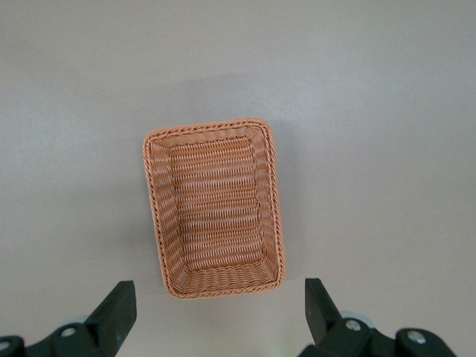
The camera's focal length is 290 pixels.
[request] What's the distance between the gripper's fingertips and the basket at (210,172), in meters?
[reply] 0.441
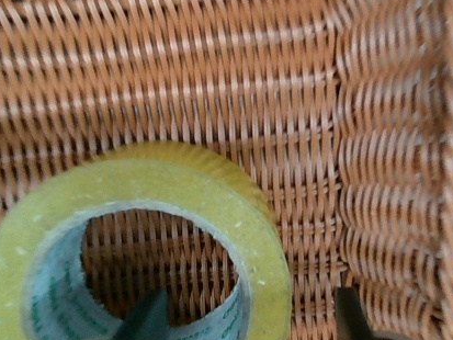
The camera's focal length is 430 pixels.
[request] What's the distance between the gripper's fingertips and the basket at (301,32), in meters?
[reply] 0.115
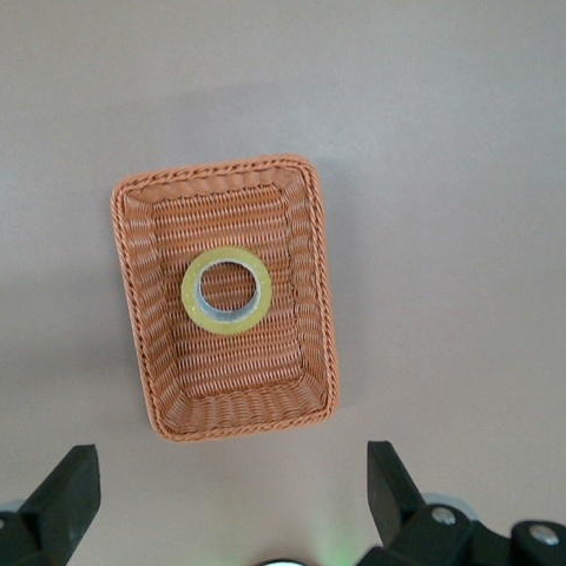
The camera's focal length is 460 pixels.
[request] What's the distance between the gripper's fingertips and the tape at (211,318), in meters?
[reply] 0.418
